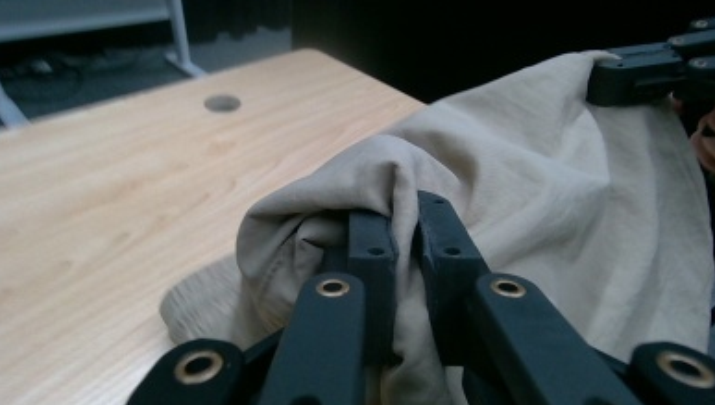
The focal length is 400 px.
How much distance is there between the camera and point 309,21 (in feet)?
4.524

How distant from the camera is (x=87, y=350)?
11.23 inches

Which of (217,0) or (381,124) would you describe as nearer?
(381,124)

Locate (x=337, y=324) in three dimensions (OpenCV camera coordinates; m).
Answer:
(-0.003, 0.019, 0.063)

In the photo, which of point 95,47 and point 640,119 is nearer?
point 640,119

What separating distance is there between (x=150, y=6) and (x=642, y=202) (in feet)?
7.522

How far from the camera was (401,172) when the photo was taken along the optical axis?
3.92 inches

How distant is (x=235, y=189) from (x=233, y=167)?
40mm

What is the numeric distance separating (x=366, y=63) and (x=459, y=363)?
1.233 metres

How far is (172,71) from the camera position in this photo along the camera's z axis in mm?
1986

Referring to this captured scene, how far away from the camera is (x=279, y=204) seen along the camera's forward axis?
4.44 inches

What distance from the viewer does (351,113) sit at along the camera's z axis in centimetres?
58.9

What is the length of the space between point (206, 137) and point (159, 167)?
7.4 centimetres

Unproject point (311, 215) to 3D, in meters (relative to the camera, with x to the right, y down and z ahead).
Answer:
(-0.013, 0.004, 0.110)

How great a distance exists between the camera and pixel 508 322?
2.52 inches

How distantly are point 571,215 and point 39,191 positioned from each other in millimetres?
464

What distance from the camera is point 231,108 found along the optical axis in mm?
556

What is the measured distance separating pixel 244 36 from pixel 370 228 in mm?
2653

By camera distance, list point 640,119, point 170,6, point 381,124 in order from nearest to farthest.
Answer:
point 640,119 → point 381,124 → point 170,6

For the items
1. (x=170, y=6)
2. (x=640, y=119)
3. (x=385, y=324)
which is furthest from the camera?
(x=170, y=6)

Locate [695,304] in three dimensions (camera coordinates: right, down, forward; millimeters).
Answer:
(153, 46, 181)

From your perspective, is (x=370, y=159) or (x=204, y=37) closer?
(x=370, y=159)

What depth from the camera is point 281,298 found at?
0.122m
